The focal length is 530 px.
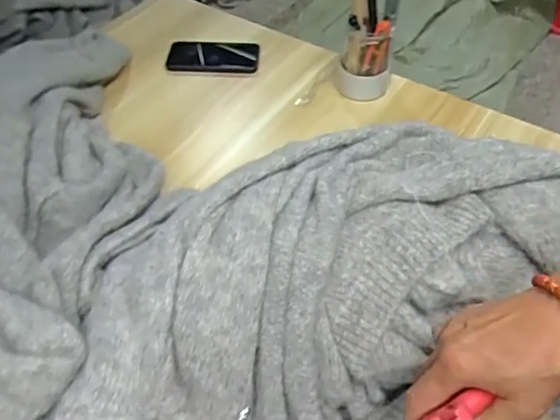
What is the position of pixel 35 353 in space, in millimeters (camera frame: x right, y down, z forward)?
(-214, 125, 464)

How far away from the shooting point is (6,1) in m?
1.26

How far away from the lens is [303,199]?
0.50m

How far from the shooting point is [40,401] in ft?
1.50

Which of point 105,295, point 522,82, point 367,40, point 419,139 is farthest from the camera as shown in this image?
point 522,82

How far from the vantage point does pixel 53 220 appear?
610 millimetres

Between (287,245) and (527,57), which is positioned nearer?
(287,245)

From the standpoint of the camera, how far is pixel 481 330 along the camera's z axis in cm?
34.4

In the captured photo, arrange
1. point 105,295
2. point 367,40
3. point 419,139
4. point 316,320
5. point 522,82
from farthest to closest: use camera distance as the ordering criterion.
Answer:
point 522,82
point 367,40
point 419,139
point 105,295
point 316,320

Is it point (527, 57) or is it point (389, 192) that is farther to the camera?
point (527, 57)

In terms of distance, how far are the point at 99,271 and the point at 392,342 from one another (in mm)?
293

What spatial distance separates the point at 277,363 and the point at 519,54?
1981 mm

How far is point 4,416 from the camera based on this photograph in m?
0.46

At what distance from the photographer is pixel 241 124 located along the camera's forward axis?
823 mm

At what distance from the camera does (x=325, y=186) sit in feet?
1.66

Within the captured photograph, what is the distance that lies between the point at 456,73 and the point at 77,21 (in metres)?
1.35

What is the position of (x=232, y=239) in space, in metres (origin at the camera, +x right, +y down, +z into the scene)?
(-0.042, 0.026, 0.473)

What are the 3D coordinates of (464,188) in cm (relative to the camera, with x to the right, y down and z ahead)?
(18.1, -2.1, 52.0)

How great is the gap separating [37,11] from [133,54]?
576 mm

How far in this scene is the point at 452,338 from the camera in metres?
0.35

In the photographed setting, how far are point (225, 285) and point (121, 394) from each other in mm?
127
